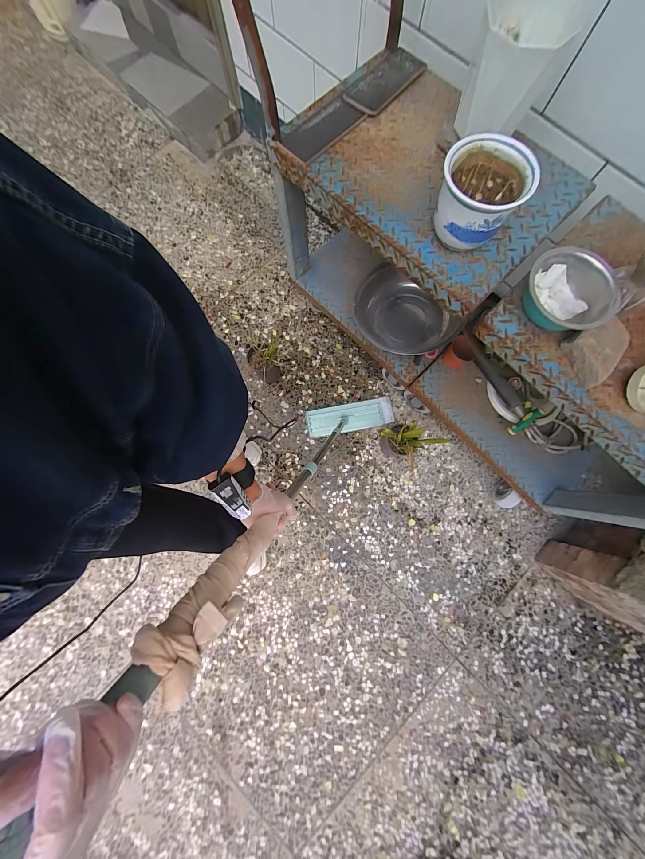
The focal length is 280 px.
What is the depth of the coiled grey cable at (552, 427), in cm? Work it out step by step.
Edge pixels: (539, 411), (583, 449)
Physical size: about 20.6 cm
Size in the image = sqrt((583 - 539)^2 + (449 - 411)^2) = 58 px
Distance = focal length * physical size / size in the image = 280 * 20.6 / 58 = 99.4 cm
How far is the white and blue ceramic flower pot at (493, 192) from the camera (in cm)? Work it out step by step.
Edge pixels: (472, 134), (472, 250)
Physical size: about 22.5 cm
Size in the image = 250 - 134 = 116 px
Distance = focal length * physical size / size in the image = 280 * 22.5 / 116 = 54.3 cm
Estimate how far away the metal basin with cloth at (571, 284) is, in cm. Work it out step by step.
Edge pixels: (522, 295), (621, 295)
Physical size: about 19.8 cm
Size in the image = 621 - 522 = 99 px
Distance = focal length * physical size / size in the image = 280 * 19.8 / 99 = 56.0 cm
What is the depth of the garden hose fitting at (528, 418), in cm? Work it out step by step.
Edge pixels: (530, 403), (509, 434)
Physical size: about 12.7 cm
Size in the image = sqrt((530 - 509)^2 + (434 - 403)^2) = 37 px
Distance = focal length * physical size / size in the image = 280 * 12.7 / 37 = 96.1 cm
